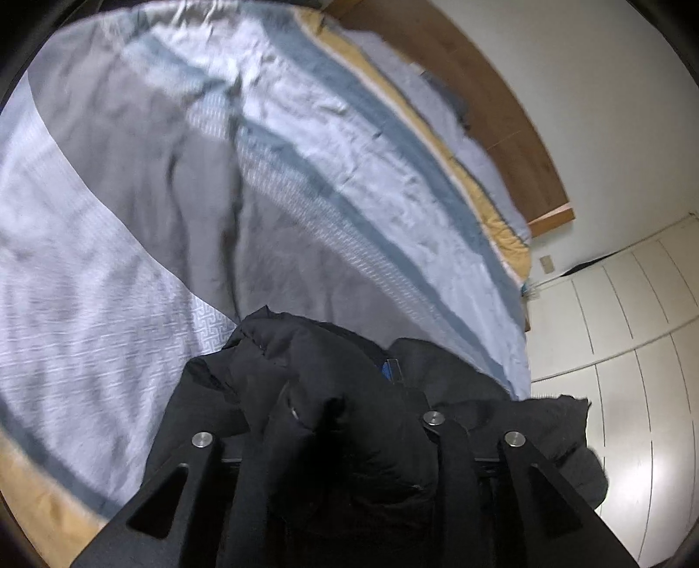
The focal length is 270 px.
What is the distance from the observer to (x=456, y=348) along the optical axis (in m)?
0.481

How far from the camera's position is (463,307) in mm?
565

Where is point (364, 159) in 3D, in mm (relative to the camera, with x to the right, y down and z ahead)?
(19, -269, 474)

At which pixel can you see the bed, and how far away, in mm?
[131,271], 155 mm

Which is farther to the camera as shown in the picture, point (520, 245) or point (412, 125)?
point (520, 245)

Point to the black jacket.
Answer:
(332, 393)

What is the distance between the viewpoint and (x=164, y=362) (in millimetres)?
158

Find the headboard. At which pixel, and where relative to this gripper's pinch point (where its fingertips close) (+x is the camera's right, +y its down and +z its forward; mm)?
(494, 114), offset (738, -1006, 905)

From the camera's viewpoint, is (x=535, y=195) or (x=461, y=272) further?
(x=535, y=195)

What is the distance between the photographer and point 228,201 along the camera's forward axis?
0.237 meters

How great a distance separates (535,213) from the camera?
4.398 ft

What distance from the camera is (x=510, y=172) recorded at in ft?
4.044

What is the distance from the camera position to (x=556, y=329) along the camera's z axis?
1.455m

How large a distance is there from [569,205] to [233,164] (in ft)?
5.956

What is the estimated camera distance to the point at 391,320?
367 millimetres

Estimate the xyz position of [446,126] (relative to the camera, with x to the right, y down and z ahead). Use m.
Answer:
(0.412, -0.771, 0.979)

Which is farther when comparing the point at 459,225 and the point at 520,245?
the point at 520,245

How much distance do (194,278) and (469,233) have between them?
806 mm

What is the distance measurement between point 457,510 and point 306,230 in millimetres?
306

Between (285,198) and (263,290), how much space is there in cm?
12.8
